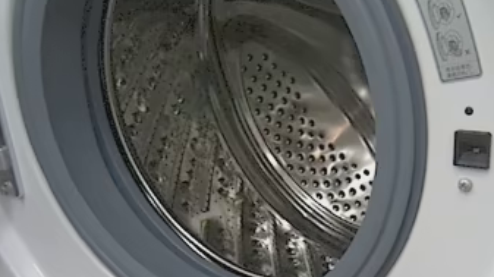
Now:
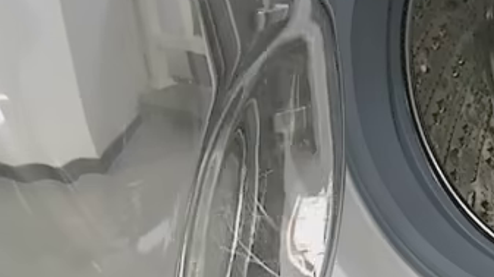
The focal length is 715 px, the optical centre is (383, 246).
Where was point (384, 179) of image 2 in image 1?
[99, 216]
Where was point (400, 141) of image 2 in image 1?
[114, 179]
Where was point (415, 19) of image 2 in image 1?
[114, 64]
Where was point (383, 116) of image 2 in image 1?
[92, 157]
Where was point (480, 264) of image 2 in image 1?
out of view
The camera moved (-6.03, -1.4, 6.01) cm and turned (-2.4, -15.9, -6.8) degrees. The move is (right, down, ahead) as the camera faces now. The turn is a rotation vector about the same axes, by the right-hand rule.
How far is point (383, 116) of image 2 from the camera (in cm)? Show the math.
Match in image 1: (92, 157)
Lens distortion: small
Without the rotation = (92, 157) rotated by (2.4, 15.9, 6.8) degrees = (316, 113)
Parallax in x = 316 - 383 = -67 px
Pixels from centre = 316 - 383 = -67 px
Depth = (focal length * move right - pixels from centre * move ahead) / parallax = (715 * (-6.03) - (-67) * 6.01) / (-67) = (-4311.45 - (-402.67)) / (-67) = -3908.78 / (-67) = 58.3 cm
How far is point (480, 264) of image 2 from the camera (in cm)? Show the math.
Match in image 1: out of view, so can't triangulate
Estimated depth: about 55.5 cm
